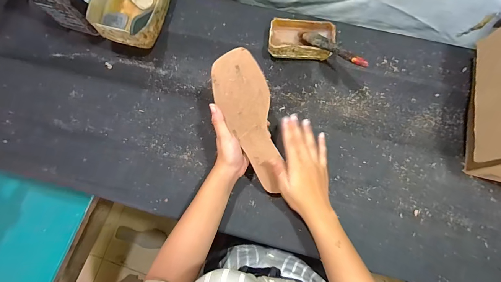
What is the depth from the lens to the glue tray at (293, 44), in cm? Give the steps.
Edges: (268, 36), (335, 41)
Physical size across the line of sight ≈ 13.5 cm
Size in pixels = √((335 − 268)² + (41 − 36)²) = 67 px
Focal length ≈ 270 px
Depth = focal length × physical size ÷ size in pixels = 270 × 13.5 ÷ 67 = 54.4 cm
